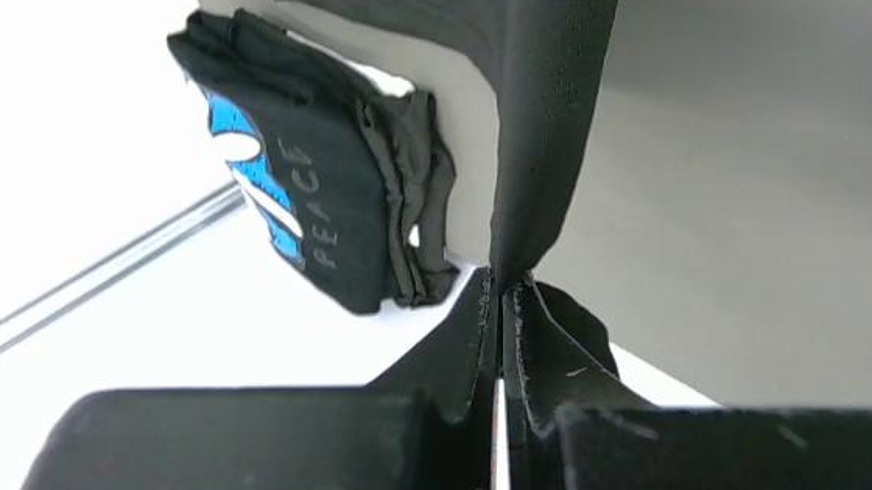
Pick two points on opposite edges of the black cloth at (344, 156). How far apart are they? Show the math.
True size ~ 26.7 cm
Opposite edges: (273, 25), (423, 303)
Apparent size = sqrt((423 - 273)**2 + (303 - 25)**2) = 316 px
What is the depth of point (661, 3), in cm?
27.3
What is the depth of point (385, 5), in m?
0.393
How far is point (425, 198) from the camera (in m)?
0.467
